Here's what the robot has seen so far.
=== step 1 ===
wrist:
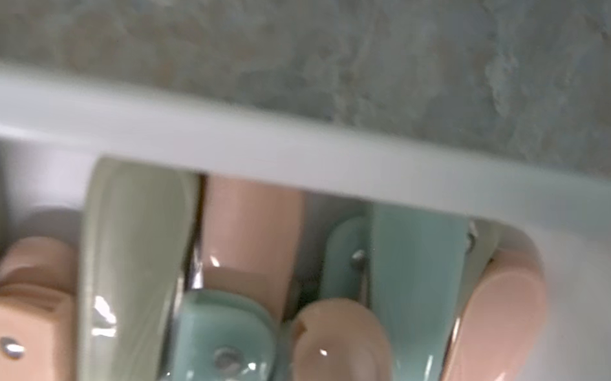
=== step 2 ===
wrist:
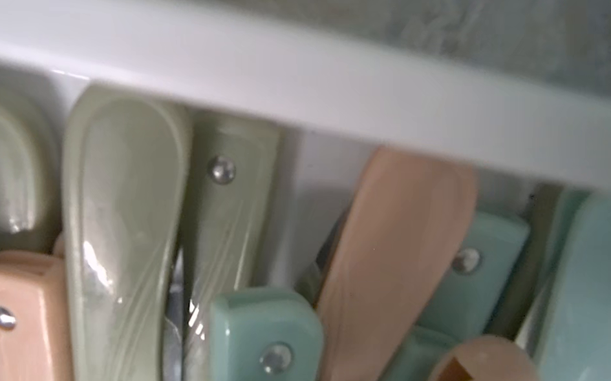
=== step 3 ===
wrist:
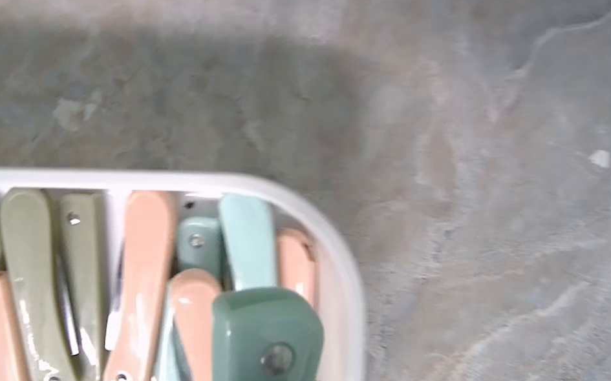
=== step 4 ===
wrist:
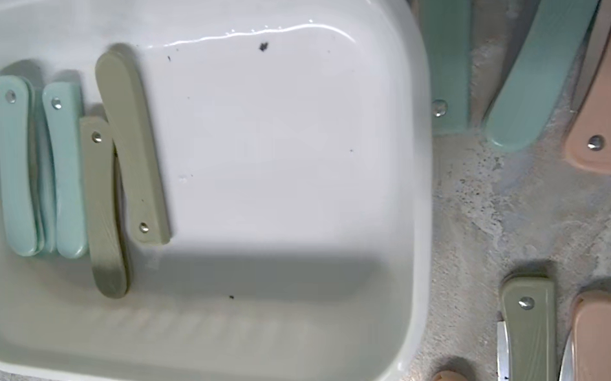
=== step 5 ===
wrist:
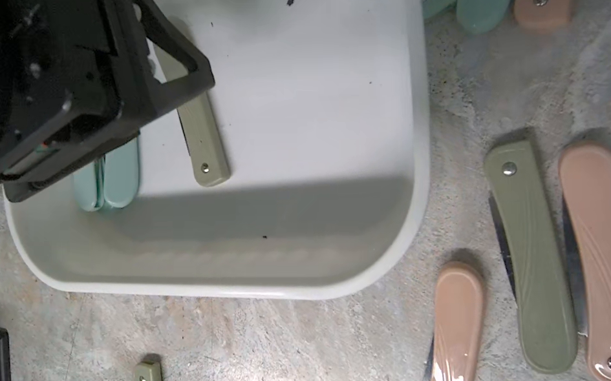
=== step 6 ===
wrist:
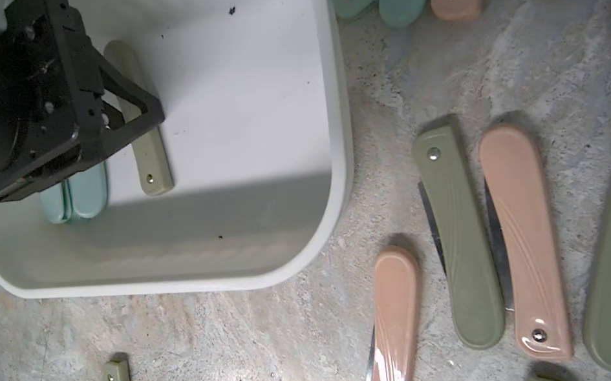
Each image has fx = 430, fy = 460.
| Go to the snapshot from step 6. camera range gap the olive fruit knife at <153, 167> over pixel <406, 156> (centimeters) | 4 |
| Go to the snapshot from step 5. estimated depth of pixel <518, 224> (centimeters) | 21 |
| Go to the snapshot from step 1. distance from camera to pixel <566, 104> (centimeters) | 13 |
